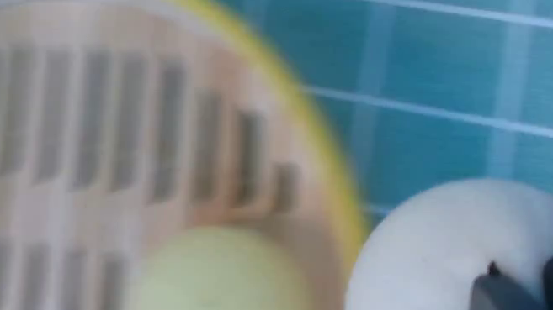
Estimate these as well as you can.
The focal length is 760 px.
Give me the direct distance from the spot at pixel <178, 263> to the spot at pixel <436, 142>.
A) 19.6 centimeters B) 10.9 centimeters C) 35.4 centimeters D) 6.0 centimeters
B
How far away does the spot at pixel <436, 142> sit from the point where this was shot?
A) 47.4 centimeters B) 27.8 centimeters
B
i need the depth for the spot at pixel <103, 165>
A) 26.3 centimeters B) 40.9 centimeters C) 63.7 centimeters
A
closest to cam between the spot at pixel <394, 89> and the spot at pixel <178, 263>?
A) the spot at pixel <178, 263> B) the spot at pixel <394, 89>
A
